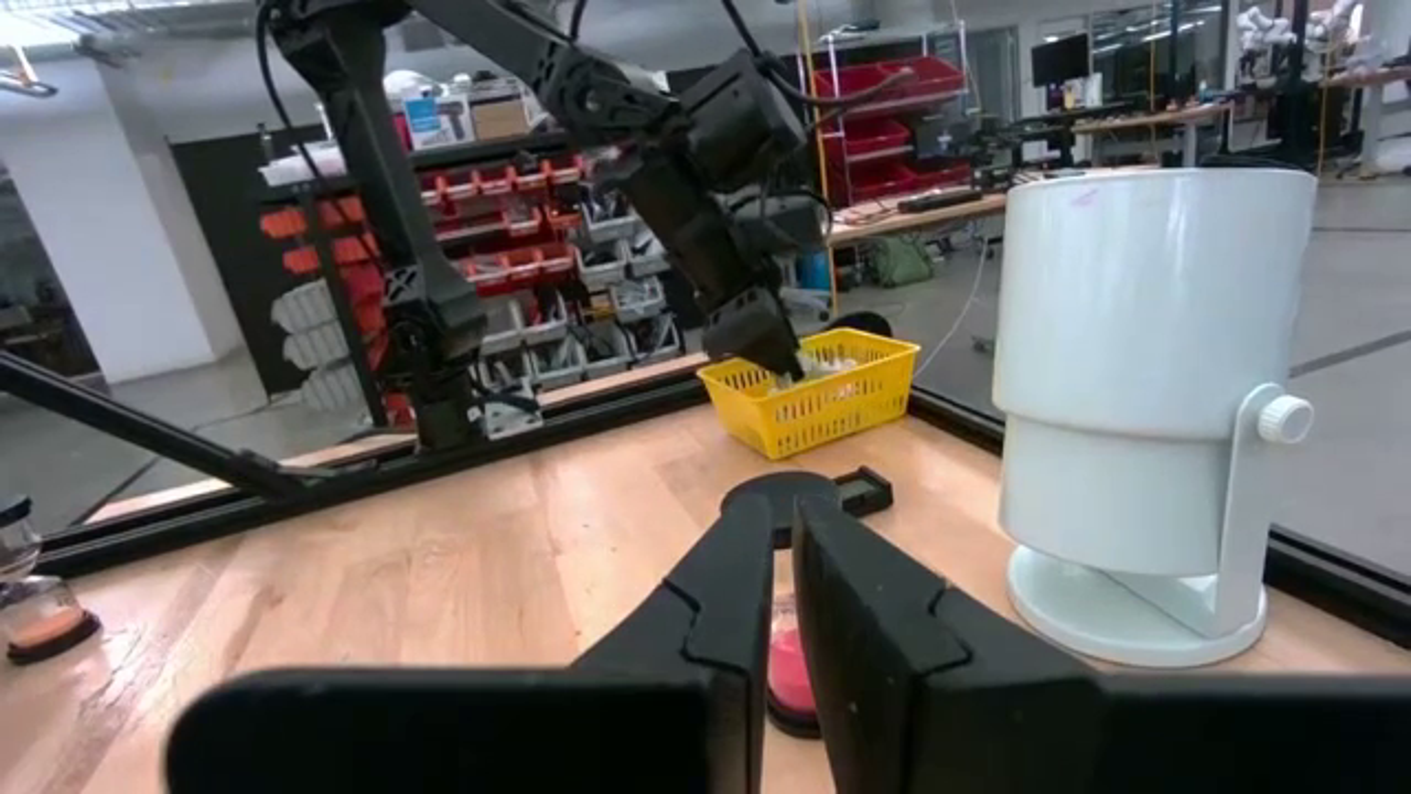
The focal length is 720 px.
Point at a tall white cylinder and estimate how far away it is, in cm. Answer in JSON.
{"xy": [1154, 254], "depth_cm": 25.0}
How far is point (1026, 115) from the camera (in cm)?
447.3
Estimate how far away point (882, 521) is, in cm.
44.7
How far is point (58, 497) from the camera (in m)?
2.879
